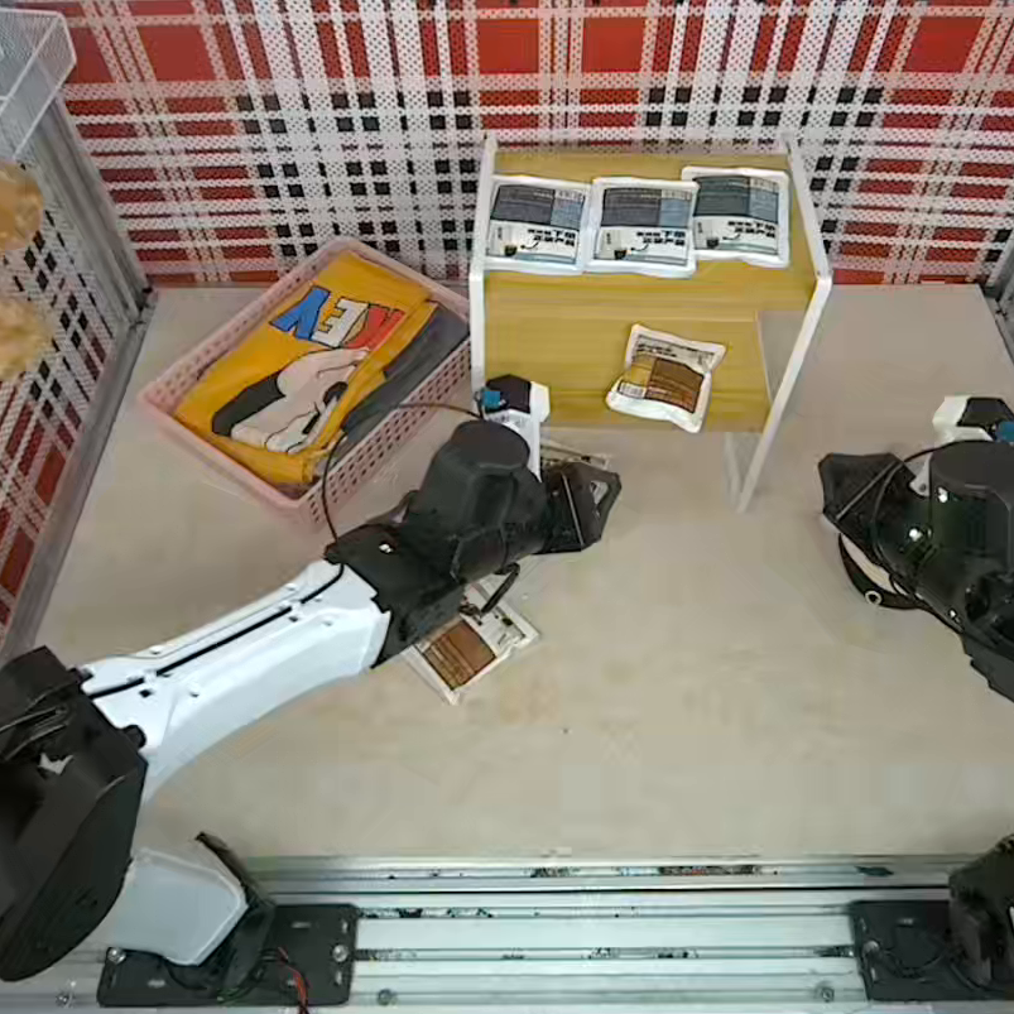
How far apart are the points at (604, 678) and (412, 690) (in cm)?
18.6
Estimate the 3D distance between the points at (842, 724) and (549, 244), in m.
0.530
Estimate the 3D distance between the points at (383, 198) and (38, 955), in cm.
91.2
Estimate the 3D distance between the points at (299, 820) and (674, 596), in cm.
41.7
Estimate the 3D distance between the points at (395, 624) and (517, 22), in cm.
67.1
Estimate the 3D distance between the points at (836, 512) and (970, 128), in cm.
66.3
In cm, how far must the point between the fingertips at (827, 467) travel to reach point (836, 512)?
11.6
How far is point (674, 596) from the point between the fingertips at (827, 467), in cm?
26.7
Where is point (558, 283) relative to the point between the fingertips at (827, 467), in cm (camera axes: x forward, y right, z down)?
1.9, -22.4, -15.6
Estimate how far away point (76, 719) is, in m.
0.458
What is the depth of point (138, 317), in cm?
124.6
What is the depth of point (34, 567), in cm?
103.3
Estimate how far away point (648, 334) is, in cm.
96.4
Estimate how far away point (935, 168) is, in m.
1.147
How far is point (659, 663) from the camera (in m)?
0.916
